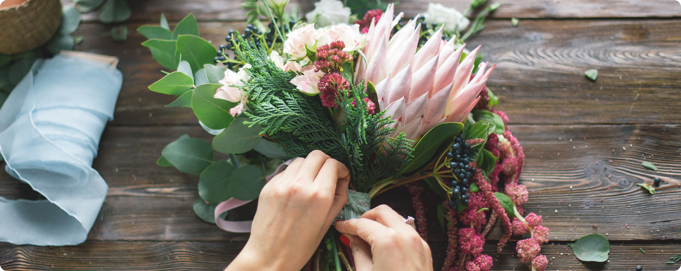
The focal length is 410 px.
> Estimate the distance between the camera and the pink king protea flower. (in cm) Round it. Answer in a sentence.
The depth of the pink king protea flower is 37 centimetres.
> What's the distance to the green leaf seen at (x=430, y=145) from the camera position, in cm? Round it. Answer in a sentence.
Judging by eye, the green leaf seen at (x=430, y=145) is 40 centimetres from the camera.
> Estimate how far from the lens the dark blue berry cluster seen at (x=459, y=171) is. (in cm) Round it. Answer in a sentence.
The depth of the dark blue berry cluster seen at (x=459, y=171) is 43 centimetres.
> What's the straight distance from the green leaf seen at (x=430, y=145) over to the green fern-like foliage seen at (x=319, y=121), in cm? Round it. Answer in a sentence.
distance from the green leaf seen at (x=430, y=145) to the green fern-like foliage seen at (x=319, y=121) is roughly 11 centimetres
> Depth estimate for the pink satin ribbon, please. (in cm) Round it. Answer in a sentence.
From where the picture was taken, the pink satin ribbon is about 49 centimetres away.
> Say how far the pink king protea flower seen at (x=419, y=76) is from the dark blue berry cluster seen at (x=459, y=171). (in cm) Round it. Answer in a sentence.
The distance from the pink king protea flower seen at (x=419, y=76) to the dark blue berry cluster seen at (x=459, y=171) is 12 centimetres.
> camera to the green fern-like foliage seen at (x=319, y=121) distance pls
(in cm) Round it. Answer in a sentence.
The estimated depth of the green fern-like foliage seen at (x=319, y=121) from the camera is 39 centimetres.
